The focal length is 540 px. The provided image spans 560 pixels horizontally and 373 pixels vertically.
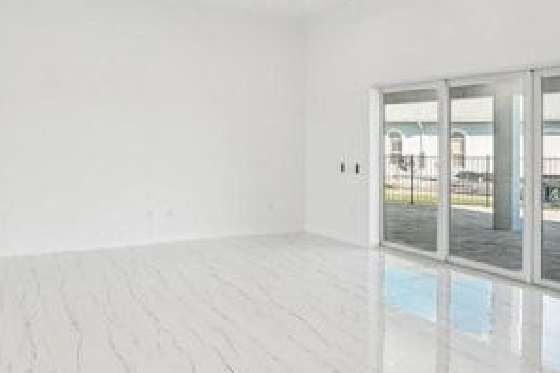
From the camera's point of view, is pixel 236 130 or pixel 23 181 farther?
pixel 236 130

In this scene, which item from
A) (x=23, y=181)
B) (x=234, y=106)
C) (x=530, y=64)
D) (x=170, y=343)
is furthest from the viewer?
(x=234, y=106)

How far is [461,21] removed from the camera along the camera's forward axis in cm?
579

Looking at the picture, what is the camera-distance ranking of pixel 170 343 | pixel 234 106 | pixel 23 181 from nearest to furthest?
pixel 170 343 → pixel 23 181 → pixel 234 106

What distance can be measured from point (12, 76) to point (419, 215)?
17.6ft

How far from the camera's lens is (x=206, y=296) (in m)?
5.00

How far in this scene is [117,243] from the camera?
7076 mm

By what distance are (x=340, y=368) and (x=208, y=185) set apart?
454cm

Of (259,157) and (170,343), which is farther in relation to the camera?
(259,157)

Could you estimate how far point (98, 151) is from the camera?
271 inches

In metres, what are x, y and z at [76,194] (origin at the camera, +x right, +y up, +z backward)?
(-2.59, -0.09, -6.78)

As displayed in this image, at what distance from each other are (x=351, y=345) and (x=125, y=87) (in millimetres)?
4661

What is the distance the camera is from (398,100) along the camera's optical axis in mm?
7013

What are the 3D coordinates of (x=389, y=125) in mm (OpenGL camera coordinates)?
(1425, 831, -7184)

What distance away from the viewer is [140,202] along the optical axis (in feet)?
23.6

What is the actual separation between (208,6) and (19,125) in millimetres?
2933

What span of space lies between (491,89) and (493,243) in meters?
1.71

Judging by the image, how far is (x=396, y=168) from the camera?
718cm

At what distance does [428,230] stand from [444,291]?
5.84ft

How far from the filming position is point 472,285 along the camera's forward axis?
218 inches

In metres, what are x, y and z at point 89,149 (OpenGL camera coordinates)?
(-2.45, 0.49, -6.82)

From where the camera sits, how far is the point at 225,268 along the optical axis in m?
6.05

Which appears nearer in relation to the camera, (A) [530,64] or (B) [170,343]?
(B) [170,343]
